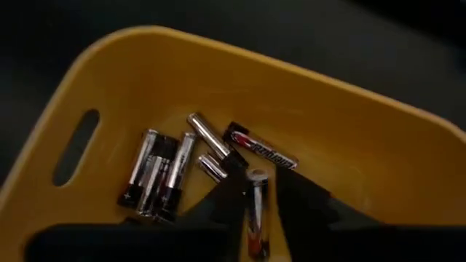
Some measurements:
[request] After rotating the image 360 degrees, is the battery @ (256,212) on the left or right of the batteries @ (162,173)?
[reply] right
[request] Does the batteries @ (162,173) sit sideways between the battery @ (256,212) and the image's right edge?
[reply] no
